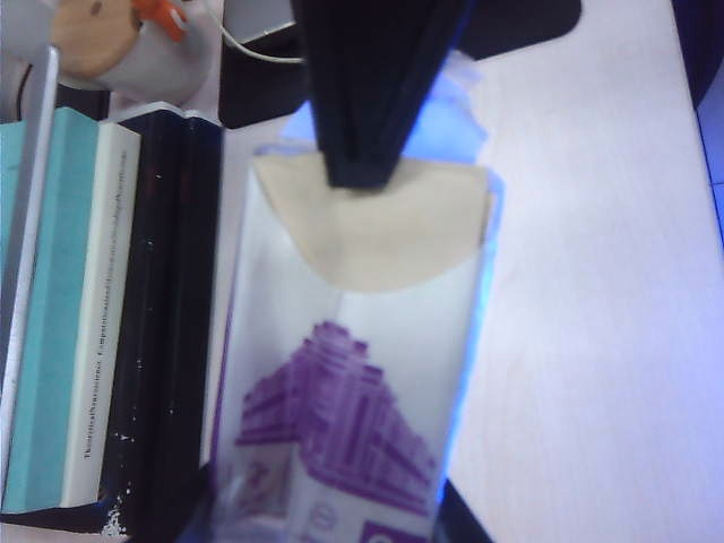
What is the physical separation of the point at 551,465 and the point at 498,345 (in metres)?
0.066

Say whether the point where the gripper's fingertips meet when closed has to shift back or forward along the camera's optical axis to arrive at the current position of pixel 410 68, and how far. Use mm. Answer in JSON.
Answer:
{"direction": "back", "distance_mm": 20}

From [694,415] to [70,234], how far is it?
37.1cm

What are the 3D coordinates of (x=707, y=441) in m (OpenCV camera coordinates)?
(0.156, 0.079, 0.240)

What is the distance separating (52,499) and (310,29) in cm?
33.4

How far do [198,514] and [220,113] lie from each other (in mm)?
385

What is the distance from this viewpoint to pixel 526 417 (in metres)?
0.275

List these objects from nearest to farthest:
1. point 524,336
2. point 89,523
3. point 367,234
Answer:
point 367,234, point 524,336, point 89,523

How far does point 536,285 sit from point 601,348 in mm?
46

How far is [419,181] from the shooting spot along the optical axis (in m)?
0.081

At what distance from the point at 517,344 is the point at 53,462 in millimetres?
279

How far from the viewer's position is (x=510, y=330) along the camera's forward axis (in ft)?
0.943

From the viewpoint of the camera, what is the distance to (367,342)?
8.0 centimetres

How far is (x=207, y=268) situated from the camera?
381 millimetres

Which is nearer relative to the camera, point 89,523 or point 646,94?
point 646,94

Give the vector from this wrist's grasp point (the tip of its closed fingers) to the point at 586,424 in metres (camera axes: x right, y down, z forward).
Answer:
(0.118, 0.039, 0.167)

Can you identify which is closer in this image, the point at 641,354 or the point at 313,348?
the point at 313,348

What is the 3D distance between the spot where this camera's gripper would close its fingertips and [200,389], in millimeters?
293

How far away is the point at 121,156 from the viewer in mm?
363

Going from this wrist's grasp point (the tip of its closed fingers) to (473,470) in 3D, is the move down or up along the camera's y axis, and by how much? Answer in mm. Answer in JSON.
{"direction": "down", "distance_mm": 69}

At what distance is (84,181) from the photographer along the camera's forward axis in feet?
1.140

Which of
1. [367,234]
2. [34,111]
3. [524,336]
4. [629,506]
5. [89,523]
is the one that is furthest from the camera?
[34,111]

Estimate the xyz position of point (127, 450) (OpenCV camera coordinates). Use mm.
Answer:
(-153, 112, 324)

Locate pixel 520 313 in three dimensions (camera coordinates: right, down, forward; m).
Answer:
(0.083, 0.023, 0.287)

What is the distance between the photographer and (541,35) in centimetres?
31.6

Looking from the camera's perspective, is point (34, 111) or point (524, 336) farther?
point (34, 111)

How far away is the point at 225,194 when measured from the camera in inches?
15.70
